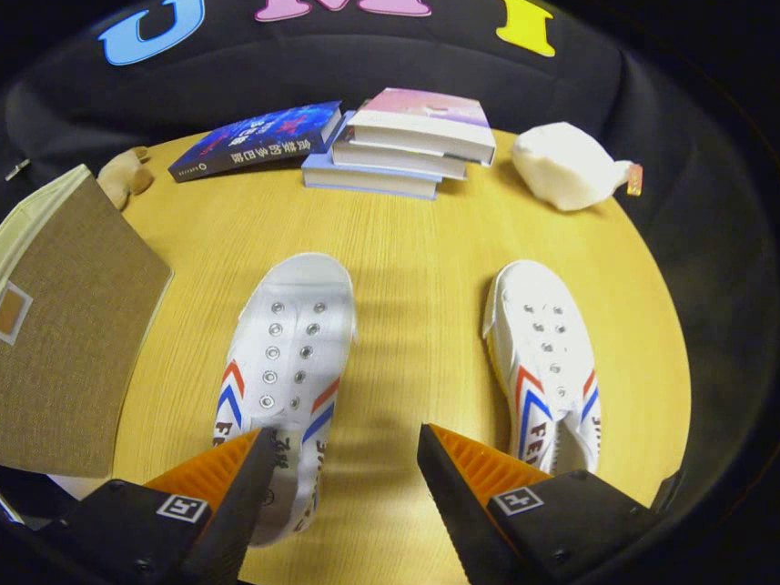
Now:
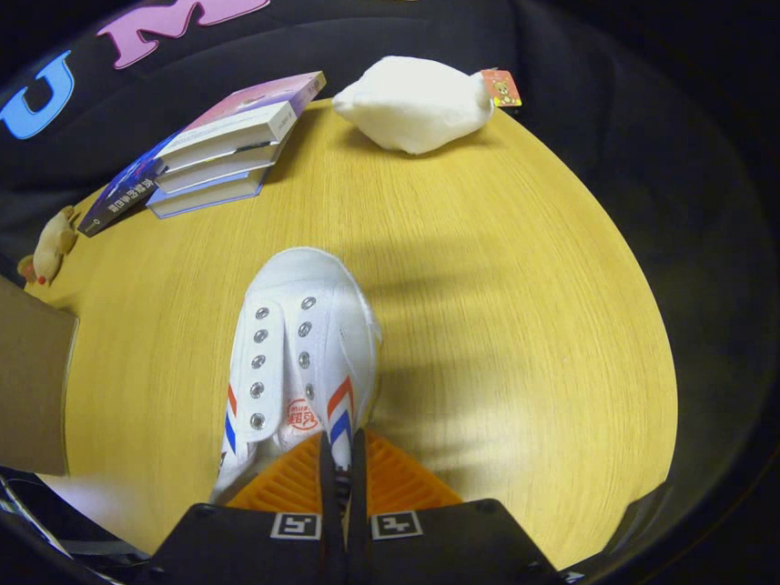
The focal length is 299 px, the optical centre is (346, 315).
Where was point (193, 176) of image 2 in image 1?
[377, 157]
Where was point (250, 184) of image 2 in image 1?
[431, 188]
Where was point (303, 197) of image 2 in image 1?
[483, 218]
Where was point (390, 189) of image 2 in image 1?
[548, 234]
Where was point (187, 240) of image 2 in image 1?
[359, 220]
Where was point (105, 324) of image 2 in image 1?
[227, 284]
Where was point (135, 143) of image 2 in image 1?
[243, 104]
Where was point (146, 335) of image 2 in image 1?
hidden
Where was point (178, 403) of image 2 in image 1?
[380, 391]
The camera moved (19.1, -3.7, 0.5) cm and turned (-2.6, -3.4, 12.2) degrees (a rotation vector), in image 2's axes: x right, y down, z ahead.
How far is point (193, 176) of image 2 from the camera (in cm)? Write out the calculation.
In image 1: (377, 157)
Lens distortion: too large to triangulate
Depth by eye ≈ 28.5 cm
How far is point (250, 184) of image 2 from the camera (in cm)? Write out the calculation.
In image 1: (431, 188)
Lens distortion: too large to triangulate
Depth by eye ≈ 29.9 cm
